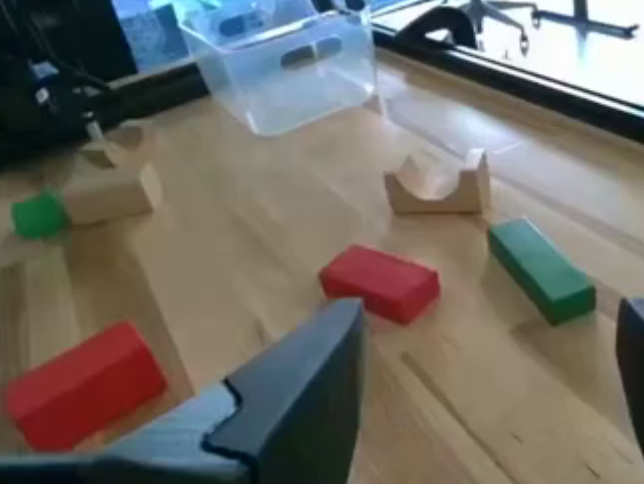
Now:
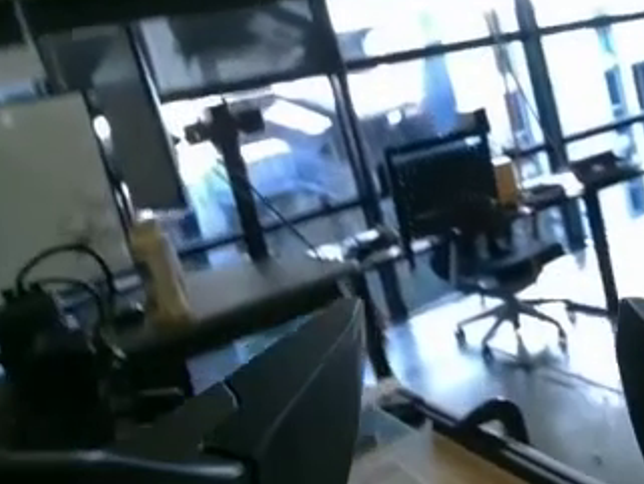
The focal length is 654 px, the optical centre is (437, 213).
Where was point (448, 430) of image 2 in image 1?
[389, 40]
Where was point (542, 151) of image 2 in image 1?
out of view
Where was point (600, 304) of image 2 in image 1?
[568, 10]
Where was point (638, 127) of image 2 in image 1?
out of view
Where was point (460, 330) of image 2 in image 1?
hidden
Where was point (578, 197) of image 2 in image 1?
out of view
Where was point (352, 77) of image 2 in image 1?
out of view
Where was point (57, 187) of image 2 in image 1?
out of view
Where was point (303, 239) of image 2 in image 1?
out of view
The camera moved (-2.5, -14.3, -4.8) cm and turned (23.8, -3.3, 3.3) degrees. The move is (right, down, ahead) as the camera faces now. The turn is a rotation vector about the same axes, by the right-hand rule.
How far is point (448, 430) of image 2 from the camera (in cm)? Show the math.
In image 1: (389, 40)
Lens distortion: small
With the camera's turn undone = (389, 40) rotated by (-23.8, 3.3, -3.3) degrees = (426, 318)
Disparity in y = 318 - 430 = -112 px
Pixels from centre = 318 - 213 = 105 px
Depth = (focal length * move down - pixels from centre * move ahead) / disparity = (654 * (-14.3) - 105 * (-4.8)) / (-112) = (-9352.2 - (-504)) / (-112) = -8848.2 / (-112) = 79.0 cm
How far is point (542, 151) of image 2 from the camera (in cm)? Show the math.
In image 1: out of view, so can't triangulate
Depth: about 501.6 cm
